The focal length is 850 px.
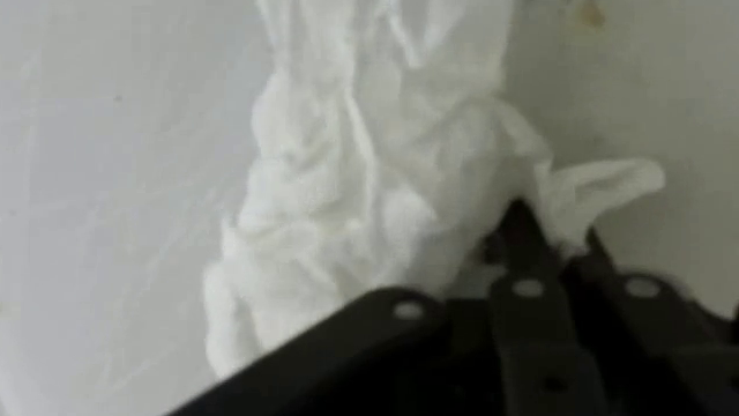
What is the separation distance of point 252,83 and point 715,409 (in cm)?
10.1

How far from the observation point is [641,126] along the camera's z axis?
0.166 metres

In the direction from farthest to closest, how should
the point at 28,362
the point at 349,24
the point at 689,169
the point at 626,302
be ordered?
the point at 28,362
the point at 689,169
the point at 349,24
the point at 626,302

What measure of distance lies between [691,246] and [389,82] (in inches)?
3.07

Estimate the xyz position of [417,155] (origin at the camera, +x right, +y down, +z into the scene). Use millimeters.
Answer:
(8, -9, 148)

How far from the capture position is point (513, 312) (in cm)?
12.1

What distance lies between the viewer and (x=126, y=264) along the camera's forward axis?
7.06 inches

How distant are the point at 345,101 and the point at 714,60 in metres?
0.071

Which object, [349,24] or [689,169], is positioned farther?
[689,169]

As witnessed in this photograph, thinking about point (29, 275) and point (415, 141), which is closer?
point (415, 141)

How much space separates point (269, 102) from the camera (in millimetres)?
159

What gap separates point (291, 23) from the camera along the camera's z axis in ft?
0.490

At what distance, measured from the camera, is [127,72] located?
16.0 centimetres

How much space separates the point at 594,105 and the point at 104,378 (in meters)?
0.122

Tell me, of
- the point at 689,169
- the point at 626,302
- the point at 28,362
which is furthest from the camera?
the point at 28,362

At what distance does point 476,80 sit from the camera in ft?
0.486

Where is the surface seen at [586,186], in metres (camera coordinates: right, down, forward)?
(0.041, -0.004, 0.162)

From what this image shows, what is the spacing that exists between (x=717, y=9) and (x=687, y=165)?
0.032 m

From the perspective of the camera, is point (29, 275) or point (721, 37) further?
point (29, 275)

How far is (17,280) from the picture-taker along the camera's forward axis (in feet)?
0.594

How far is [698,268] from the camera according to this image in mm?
182

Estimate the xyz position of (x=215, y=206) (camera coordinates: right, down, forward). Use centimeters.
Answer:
(-3.1, 0.0, 17.3)

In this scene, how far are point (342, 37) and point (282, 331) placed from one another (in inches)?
2.24
